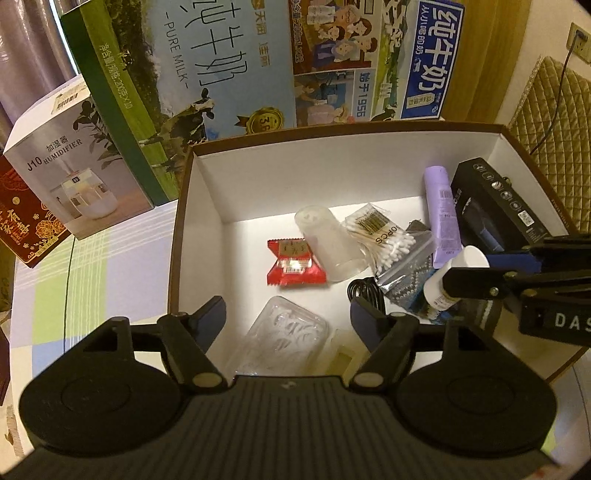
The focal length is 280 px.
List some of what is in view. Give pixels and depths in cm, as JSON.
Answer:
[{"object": "box", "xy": [207, 185], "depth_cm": 25.6}]

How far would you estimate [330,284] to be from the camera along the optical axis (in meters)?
0.262

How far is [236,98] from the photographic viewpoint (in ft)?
0.843

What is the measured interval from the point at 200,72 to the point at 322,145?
0.446ft

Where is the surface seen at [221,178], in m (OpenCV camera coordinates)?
(-0.064, -0.054, 0.253)

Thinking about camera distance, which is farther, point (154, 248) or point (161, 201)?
point (161, 201)

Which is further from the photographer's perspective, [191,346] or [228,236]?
[228,236]

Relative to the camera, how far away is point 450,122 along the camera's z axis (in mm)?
221

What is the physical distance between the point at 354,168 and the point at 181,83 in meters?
0.189

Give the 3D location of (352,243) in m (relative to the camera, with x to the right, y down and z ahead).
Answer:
(0.061, 0.007, 0.261)

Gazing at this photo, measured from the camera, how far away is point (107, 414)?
0.132ft

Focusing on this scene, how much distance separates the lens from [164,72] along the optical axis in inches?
7.90

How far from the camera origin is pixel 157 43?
174 millimetres

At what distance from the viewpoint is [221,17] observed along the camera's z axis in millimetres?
179

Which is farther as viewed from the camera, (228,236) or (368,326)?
(228,236)

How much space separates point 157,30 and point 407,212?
32.2cm

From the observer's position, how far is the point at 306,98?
0.329 meters

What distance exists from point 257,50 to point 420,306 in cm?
28.6
